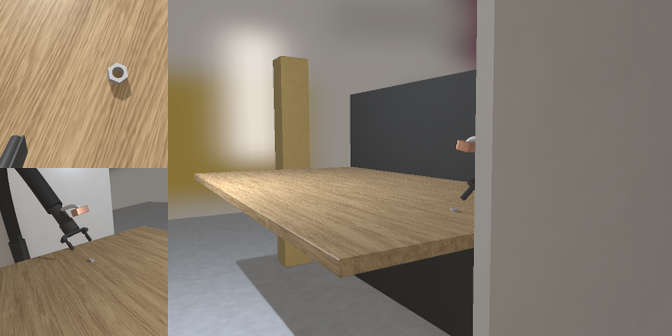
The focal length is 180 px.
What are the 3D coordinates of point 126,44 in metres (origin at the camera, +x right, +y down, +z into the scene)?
(0.040, -0.038, 0.170)

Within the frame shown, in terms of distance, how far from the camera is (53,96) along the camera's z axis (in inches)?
6.25

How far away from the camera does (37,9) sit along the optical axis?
0.179 metres

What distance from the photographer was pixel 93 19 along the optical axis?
176 mm

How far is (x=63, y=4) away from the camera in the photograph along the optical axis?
0.180m

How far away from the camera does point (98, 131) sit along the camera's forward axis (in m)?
0.152

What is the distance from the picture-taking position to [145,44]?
0.557 ft

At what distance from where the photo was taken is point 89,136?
0.151 metres

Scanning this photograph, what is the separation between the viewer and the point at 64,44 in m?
0.170

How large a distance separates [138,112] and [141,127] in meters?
0.013

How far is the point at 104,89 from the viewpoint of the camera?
0.160 meters

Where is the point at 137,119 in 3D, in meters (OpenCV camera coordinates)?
(0.046, 0.031, 0.154)

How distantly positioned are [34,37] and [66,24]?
3.4 centimetres

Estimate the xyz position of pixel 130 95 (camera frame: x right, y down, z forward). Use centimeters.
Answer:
(4.1, 1.0, 15.9)
